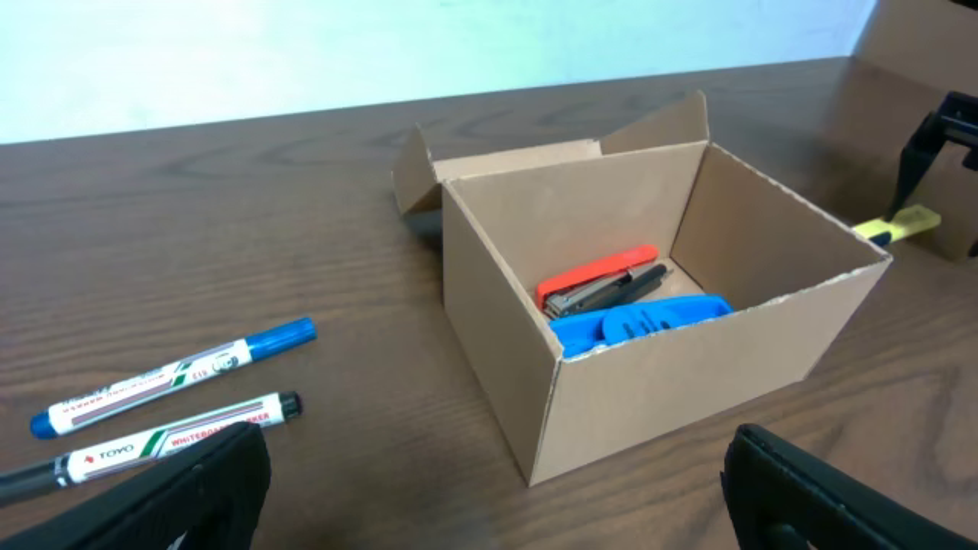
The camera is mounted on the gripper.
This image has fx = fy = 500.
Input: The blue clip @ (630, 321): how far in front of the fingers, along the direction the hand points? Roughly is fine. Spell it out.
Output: eighteen centimetres
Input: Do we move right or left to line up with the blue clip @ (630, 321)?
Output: right
